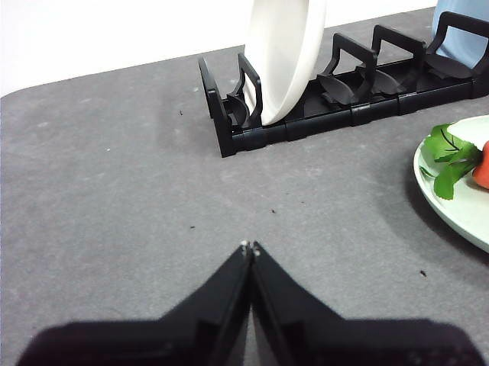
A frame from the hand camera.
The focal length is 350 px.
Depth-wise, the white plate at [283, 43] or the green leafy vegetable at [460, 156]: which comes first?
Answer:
The green leafy vegetable
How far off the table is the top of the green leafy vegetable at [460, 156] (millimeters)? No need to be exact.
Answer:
About 43 millimeters
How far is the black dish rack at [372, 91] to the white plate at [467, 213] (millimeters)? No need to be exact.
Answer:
About 217 millimeters
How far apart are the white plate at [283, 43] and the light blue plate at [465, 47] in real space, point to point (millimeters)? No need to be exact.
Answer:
About 242 millimeters
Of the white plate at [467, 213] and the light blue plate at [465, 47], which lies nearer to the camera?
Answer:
The white plate
